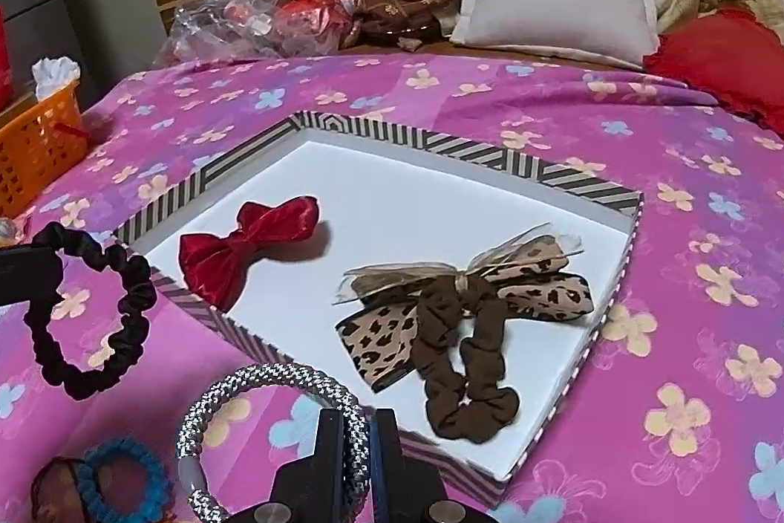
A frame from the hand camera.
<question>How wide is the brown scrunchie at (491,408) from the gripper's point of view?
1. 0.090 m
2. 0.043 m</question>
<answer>2</answer>
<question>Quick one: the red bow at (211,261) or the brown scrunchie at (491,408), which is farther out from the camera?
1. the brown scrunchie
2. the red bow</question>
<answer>2</answer>
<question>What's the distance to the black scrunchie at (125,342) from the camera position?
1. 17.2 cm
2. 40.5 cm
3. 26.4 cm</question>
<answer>1</answer>
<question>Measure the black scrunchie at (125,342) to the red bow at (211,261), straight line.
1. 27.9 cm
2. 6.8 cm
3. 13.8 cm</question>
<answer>3</answer>
